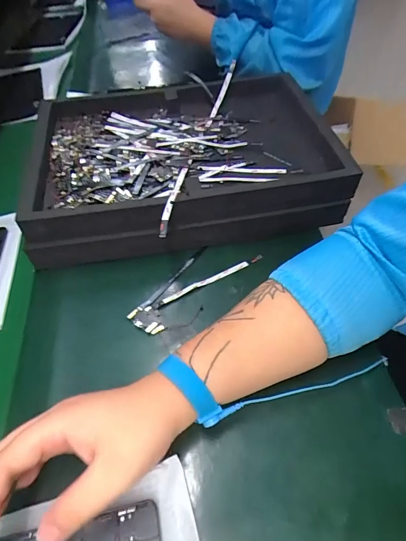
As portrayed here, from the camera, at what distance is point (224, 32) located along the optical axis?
0.64 meters

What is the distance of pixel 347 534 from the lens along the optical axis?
27.5 cm

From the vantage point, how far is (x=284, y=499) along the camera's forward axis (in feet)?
0.96

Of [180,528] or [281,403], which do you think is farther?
[281,403]

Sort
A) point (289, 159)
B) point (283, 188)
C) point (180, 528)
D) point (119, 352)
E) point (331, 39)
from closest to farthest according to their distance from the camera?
point (180, 528)
point (119, 352)
point (283, 188)
point (289, 159)
point (331, 39)

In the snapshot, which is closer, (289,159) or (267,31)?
(289,159)

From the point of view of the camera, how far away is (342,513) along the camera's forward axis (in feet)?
0.93

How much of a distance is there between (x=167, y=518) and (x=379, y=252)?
29.7cm

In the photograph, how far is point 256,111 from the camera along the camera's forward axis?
57.2cm

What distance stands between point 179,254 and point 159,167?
0.423ft

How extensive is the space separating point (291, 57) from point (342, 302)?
1.670ft

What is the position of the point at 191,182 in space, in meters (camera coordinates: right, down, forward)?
(-0.015, -0.113, 0.442)

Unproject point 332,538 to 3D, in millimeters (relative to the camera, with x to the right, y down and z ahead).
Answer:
(104, 215, 275)

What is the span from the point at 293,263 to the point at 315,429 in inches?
6.40

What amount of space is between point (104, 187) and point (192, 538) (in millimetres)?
384

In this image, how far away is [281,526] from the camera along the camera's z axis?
0.28 metres

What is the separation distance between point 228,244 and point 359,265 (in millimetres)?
184

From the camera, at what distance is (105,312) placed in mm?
406

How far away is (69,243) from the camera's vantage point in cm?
42.5

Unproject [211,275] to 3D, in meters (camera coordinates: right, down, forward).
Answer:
(0.011, 0.006, 0.443)

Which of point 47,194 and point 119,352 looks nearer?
point 119,352

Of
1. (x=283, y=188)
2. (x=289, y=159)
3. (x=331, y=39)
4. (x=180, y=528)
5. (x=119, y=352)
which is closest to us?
(x=180, y=528)

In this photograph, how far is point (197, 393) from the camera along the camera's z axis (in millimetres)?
291
